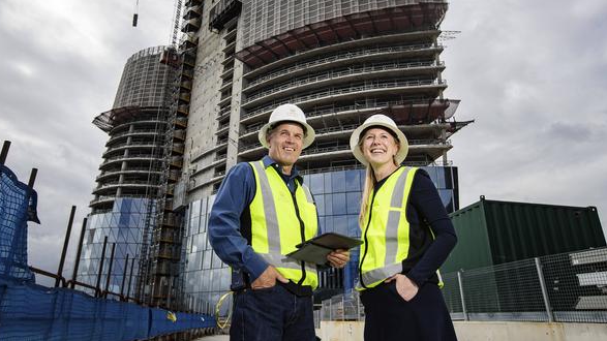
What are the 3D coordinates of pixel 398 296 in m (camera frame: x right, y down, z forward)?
(0.51, 0.68, 1.95)

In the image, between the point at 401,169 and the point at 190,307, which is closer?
the point at 401,169

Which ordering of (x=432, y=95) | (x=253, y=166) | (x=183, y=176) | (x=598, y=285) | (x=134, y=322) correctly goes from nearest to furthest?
(x=253, y=166) → (x=598, y=285) → (x=134, y=322) → (x=432, y=95) → (x=183, y=176)

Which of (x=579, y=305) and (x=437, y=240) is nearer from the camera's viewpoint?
(x=437, y=240)

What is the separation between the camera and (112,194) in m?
58.5

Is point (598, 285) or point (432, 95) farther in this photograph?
point (432, 95)

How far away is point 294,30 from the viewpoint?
39.7 metres

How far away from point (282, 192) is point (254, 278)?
2.02 ft

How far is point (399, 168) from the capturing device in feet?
7.79

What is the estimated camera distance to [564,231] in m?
9.40

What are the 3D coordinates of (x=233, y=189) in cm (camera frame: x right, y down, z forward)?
(-42, 11, 210)

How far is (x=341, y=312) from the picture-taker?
45.0 ft

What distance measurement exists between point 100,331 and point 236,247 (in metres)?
6.27

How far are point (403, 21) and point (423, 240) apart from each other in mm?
40020

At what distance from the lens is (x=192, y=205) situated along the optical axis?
43957 millimetres

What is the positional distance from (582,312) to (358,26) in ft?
123

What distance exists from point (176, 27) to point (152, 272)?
148 feet

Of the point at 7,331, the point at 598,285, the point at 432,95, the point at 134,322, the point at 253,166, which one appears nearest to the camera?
the point at 253,166

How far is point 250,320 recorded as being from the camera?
1.84 metres

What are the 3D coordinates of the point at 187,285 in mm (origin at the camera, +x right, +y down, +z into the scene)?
(-13258, 13185, 40557)

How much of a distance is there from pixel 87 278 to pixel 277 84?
41.9 meters

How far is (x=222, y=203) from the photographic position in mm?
2039

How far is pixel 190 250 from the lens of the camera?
1639 inches
